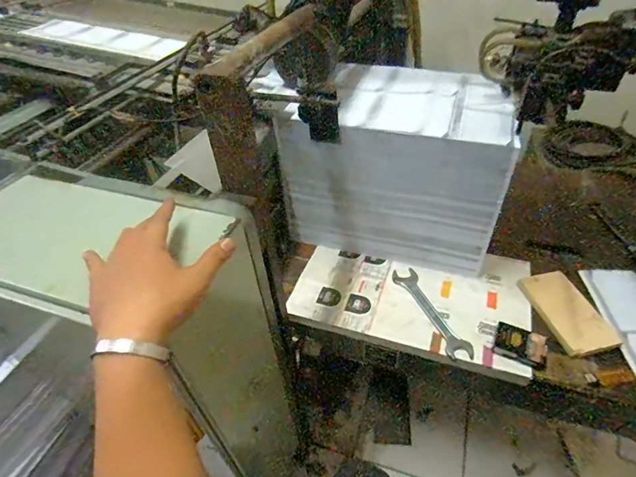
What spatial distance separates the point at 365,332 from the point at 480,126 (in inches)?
17.04

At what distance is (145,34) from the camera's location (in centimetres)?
94.6

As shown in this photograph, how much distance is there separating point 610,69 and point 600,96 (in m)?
0.044

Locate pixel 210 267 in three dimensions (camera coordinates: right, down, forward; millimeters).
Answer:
(-110, 30, 395)

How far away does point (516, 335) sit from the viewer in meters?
0.679

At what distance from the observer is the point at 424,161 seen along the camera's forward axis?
69.0cm

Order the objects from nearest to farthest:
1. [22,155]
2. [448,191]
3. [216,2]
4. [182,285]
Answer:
[182,285] < [22,155] < [448,191] < [216,2]

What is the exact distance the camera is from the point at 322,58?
2.394ft

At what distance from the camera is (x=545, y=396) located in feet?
2.184

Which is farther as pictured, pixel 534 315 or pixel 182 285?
pixel 534 315

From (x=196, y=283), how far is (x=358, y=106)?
50.7 centimetres

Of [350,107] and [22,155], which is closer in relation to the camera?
[22,155]

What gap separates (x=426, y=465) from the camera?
1.012m

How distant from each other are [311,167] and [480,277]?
0.428 metres

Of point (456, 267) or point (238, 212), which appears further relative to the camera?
point (456, 267)

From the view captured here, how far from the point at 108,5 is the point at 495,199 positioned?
1133mm

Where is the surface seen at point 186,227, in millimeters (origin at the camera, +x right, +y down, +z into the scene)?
(-165, -14, 488)

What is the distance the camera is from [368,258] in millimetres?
892

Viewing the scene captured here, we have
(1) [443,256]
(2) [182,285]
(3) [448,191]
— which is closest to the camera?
(2) [182,285]

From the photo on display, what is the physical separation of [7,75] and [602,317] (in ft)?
4.149

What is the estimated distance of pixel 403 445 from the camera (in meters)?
1.045

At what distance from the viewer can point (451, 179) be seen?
694mm

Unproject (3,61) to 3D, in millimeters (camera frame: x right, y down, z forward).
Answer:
(-646, -365, 806)
